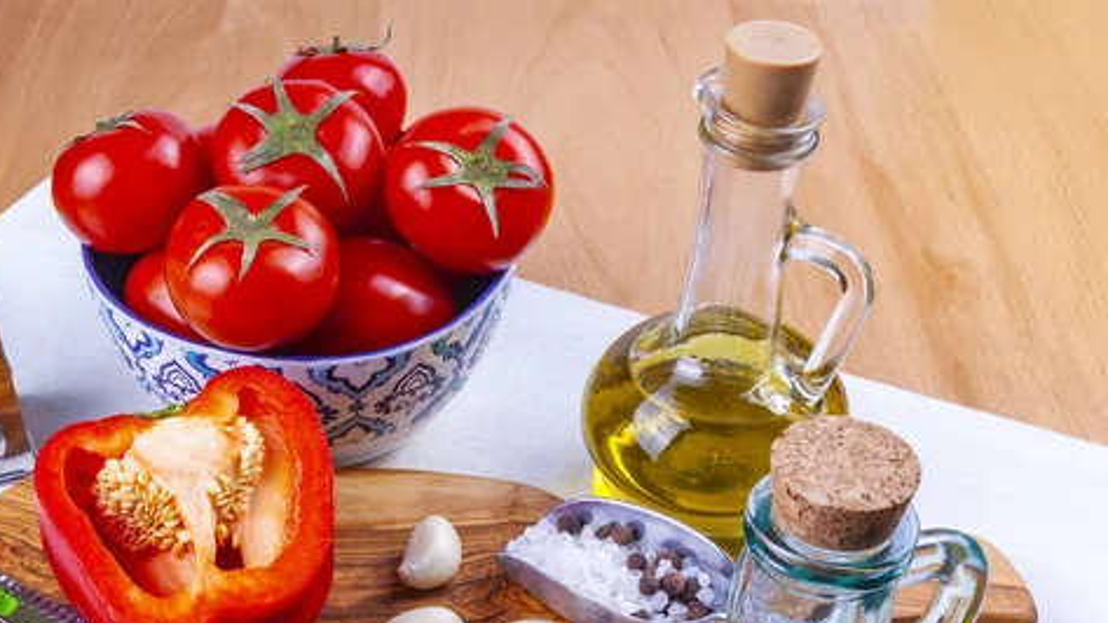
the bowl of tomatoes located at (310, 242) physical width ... 16.6 centimetres
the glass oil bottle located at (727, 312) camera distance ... 86.5 centimetres
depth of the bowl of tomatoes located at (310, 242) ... 84.0 centimetres
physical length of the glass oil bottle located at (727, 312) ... 18.1 centimetres
